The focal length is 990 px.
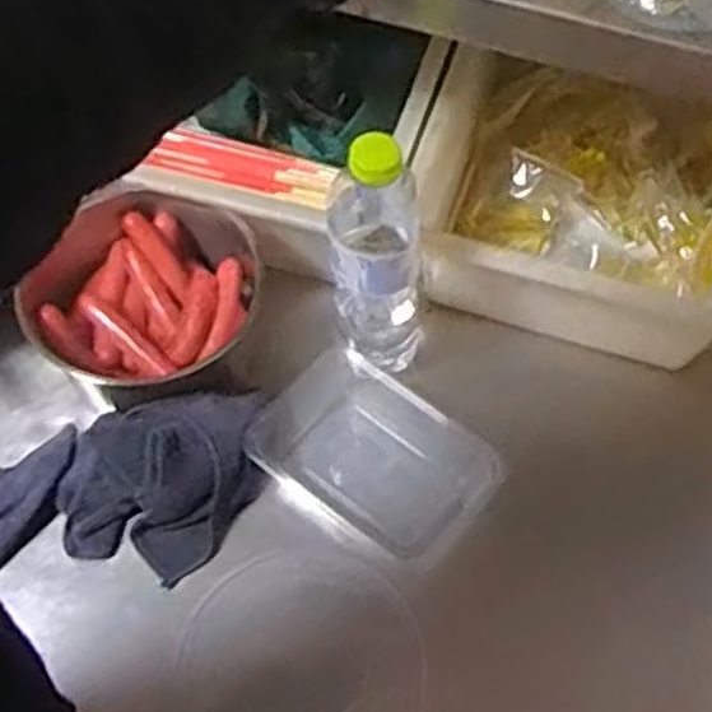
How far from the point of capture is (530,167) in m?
0.85

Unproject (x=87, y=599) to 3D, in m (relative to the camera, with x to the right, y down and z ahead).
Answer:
(-0.191, 0.173, 0.709)

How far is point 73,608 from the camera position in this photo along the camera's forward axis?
706 mm

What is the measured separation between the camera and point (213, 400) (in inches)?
28.25

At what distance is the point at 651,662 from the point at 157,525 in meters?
0.41

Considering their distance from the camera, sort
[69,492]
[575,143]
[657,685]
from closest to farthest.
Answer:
[69,492] < [657,685] < [575,143]

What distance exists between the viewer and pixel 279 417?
28.57 inches

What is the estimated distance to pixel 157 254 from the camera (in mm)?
774

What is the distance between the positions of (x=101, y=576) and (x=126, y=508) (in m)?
0.05

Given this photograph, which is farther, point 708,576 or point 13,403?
point 708,576

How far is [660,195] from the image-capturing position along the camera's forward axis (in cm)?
83.8

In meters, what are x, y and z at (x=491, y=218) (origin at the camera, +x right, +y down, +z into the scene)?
(0.116, -0.118, 0.850)

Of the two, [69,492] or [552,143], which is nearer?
[69,492]

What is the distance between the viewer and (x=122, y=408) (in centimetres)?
72.7

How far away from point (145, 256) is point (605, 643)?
1.609 feet

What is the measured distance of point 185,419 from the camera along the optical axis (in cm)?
71.3

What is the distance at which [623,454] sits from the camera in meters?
0.85

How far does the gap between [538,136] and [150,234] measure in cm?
35.5

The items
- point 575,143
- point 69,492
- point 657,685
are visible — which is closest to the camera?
point 69,492

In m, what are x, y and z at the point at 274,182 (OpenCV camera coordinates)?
(-0.067, -0.143, 0.829)

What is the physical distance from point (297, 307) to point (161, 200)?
137 millimetres

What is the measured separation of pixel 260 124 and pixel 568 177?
268mm
